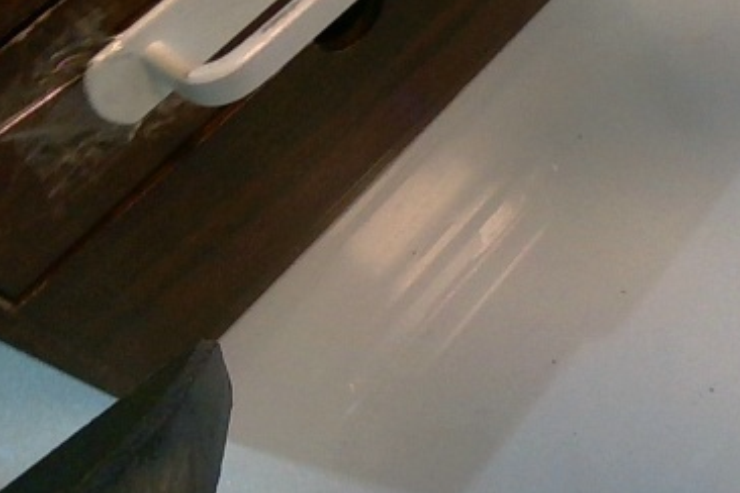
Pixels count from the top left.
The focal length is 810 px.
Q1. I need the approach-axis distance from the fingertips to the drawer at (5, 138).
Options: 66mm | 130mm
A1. 130mm

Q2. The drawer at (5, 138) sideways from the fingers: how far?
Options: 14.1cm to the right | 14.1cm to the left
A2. 14.1cm to the left

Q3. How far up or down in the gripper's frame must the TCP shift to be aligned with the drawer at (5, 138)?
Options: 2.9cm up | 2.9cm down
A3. 2.9cm down

